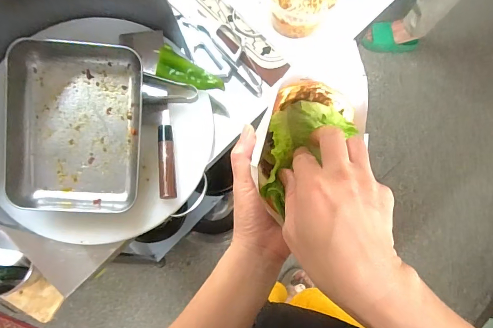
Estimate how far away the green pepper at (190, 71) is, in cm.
59.2
